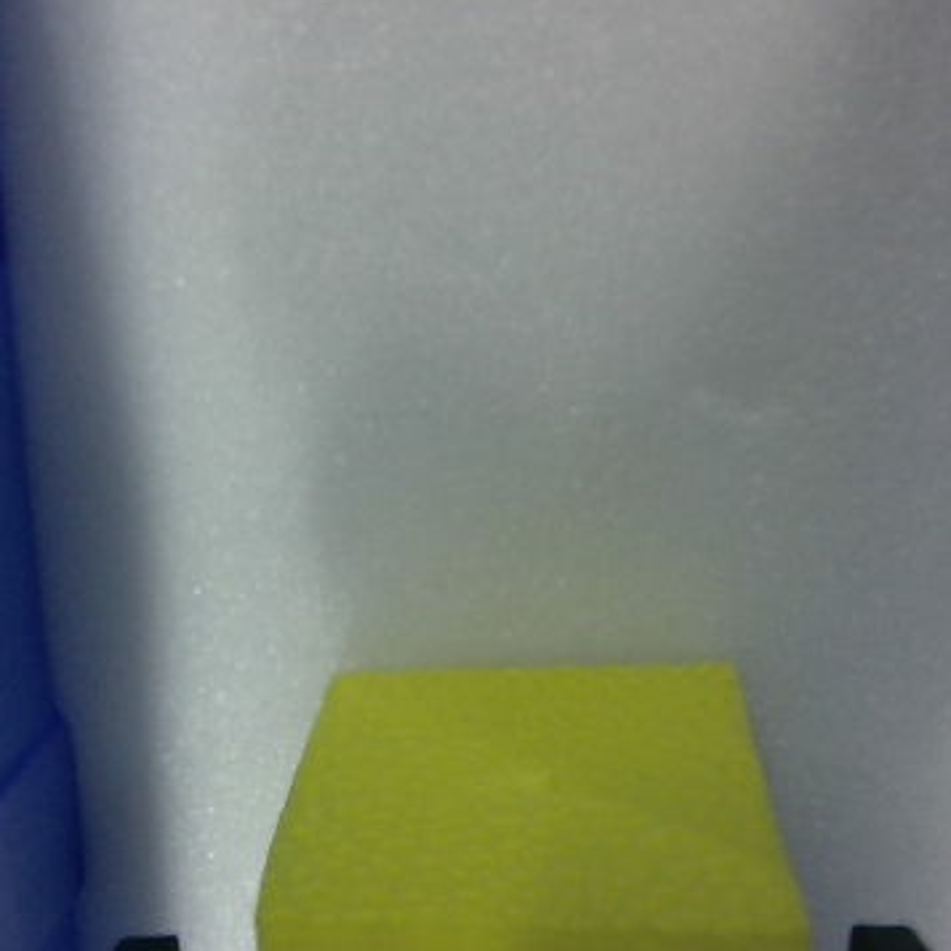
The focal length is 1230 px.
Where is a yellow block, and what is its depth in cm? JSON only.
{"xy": [531, 917], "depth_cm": 13.0}
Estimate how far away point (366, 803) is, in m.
0.15
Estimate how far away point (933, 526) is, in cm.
17.2
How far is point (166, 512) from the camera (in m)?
0.19
